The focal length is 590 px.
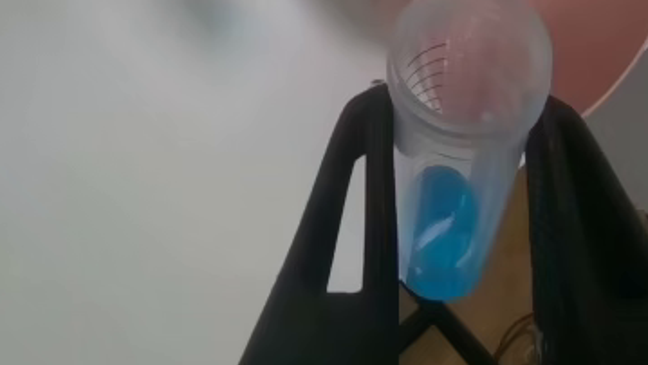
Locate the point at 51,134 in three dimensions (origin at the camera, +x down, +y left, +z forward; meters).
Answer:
(-0.019, 0.105, 0.246)

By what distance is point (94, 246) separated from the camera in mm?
282

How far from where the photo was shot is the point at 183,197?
11.33 inches

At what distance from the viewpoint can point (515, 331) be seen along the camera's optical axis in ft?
6.49

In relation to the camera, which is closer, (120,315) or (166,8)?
(166,8)

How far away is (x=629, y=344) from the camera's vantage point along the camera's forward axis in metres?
0.07

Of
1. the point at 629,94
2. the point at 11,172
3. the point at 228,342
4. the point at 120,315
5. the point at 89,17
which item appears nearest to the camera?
the point at 89,17

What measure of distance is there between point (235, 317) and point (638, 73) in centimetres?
39.0

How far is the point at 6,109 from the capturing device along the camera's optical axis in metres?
0.23

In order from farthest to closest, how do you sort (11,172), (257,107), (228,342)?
(228,342)
(257,107)
(11,172)

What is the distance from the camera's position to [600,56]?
0.27m

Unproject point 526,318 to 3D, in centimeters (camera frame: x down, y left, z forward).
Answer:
(46.7, -69.4, 196.6)

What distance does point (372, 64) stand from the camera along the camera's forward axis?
293 mm

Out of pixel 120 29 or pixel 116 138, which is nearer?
pixel 120 29

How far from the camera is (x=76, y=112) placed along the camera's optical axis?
24.5 cm

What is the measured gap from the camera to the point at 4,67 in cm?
22.6

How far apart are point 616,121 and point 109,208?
50.5 centimetres

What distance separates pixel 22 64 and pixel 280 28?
0.10 meters

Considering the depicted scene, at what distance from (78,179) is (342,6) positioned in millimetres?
136

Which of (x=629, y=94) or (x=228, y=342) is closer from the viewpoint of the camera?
(x=228, y=342)

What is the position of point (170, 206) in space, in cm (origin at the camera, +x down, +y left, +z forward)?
(1.1, 7.0, 28.7)

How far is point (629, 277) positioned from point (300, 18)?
8.36 inches

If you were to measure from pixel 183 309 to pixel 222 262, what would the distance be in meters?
0.03
